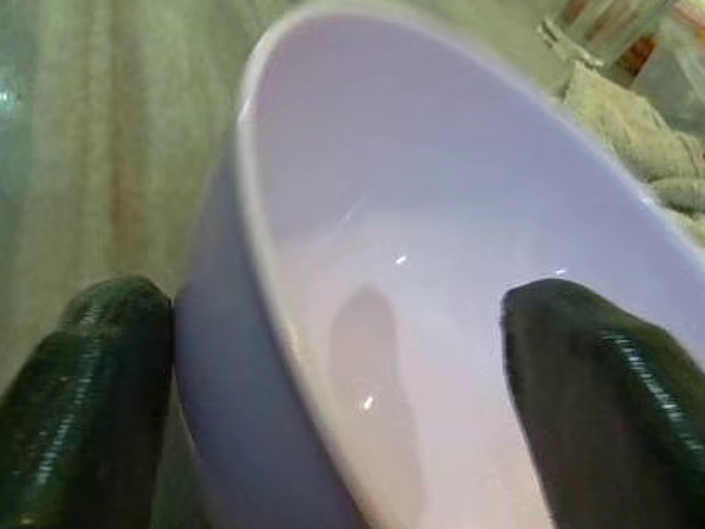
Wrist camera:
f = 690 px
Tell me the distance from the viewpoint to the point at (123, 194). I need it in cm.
Approx. 15.8 cm
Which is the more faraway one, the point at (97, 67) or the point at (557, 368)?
The point at (97, 67)
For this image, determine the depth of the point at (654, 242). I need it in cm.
Approx. 18.2 cm
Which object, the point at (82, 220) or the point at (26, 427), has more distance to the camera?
The point at (82, 220)
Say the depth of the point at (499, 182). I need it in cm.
Approx. 17.4 cm
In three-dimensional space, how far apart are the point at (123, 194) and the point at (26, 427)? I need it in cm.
Approx. 10.5 cm
